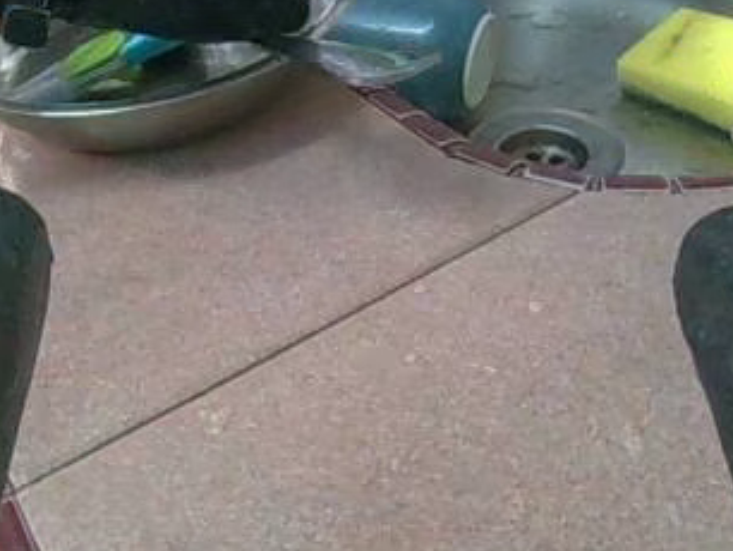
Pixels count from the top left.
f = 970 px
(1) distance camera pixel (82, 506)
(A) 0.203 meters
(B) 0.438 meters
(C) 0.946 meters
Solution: A
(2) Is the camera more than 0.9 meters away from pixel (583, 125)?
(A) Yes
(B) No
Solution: B
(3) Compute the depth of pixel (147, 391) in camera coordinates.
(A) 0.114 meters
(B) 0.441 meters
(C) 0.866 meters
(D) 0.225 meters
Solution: D
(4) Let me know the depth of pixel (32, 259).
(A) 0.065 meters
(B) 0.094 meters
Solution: B
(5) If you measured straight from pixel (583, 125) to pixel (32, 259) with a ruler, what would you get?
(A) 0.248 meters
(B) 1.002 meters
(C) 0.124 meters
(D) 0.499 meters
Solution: D
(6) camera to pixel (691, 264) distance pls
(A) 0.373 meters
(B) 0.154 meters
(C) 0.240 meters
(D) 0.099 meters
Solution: D
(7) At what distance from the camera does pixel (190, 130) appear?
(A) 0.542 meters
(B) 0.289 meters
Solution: B
